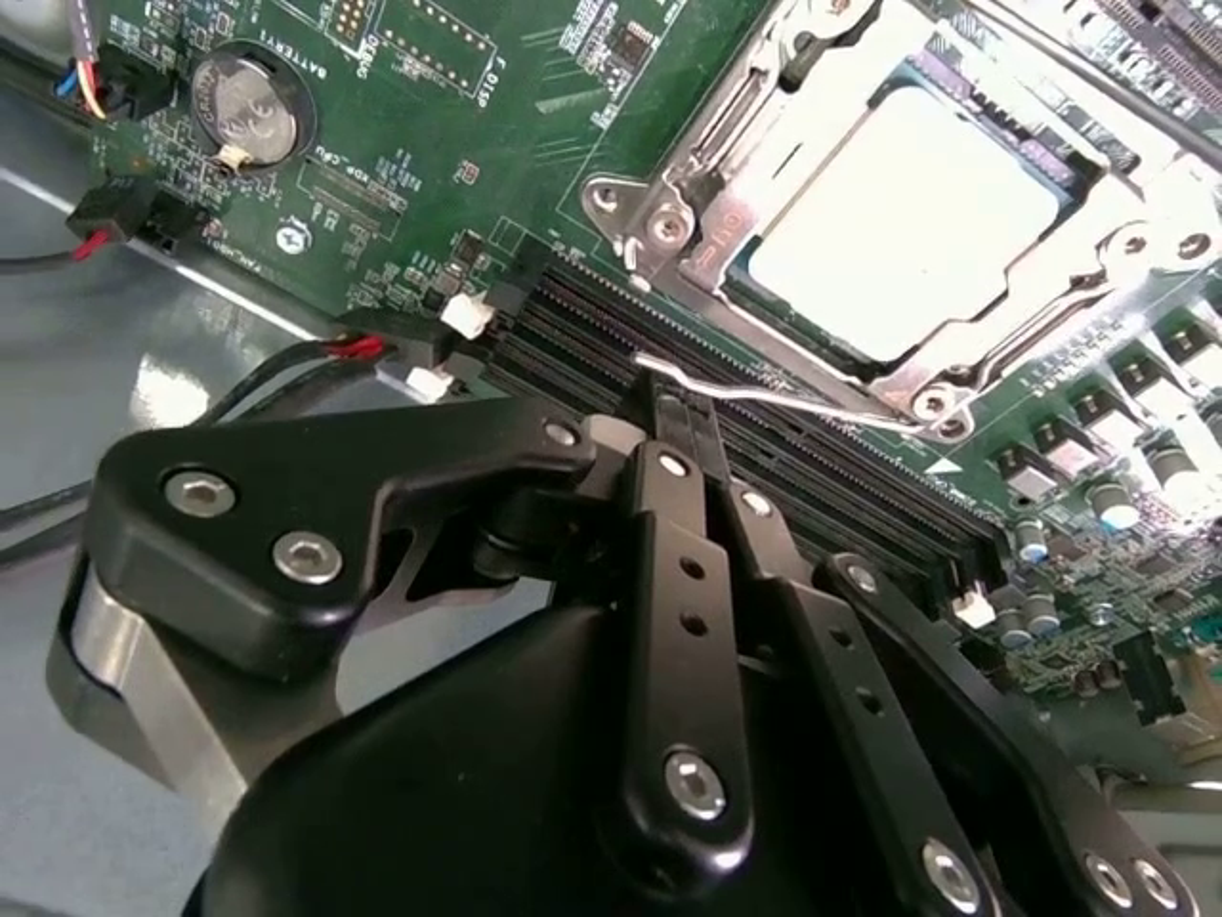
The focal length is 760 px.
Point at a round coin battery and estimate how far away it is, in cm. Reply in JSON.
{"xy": [251, 106], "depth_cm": 14.0}
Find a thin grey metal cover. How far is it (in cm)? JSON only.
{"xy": [1041, 295], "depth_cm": 14.2}
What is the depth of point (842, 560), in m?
0.12
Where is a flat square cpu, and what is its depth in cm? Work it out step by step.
Location: (898, 191)
Edge pixels: (828, 332), (988, 137)
Size in the image = sqrt((988 - 828)^2 + (332 - 137)^2) = 252 px
Physical size ≈ 4.3 cm
Distance from the camera = focal length * physical size / size in the image = 760 * 4.3 / 252 = 13.0 cm
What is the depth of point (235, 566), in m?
0.07
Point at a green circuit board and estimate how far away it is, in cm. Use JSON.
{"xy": [461, 115], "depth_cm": 14.2}
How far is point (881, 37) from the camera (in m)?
0.12
